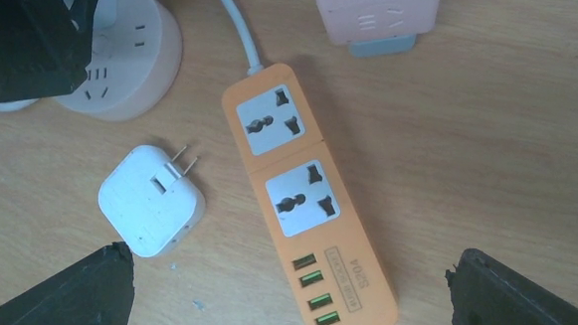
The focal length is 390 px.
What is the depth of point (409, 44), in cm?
23.7
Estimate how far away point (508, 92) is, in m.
0.229
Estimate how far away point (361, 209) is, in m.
0.237
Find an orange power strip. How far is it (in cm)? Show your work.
Location: (344, 295)
Edges: (268, 225), (347, 190)
Size in pixels = √((347 − 268)² + (225 − 190)²) = 86 px
True size ≈ 4.8 cm
Depth = focal length × true size ÷ size in pixels = 390 × 4.8 ÷ 86 = 21.8 cm
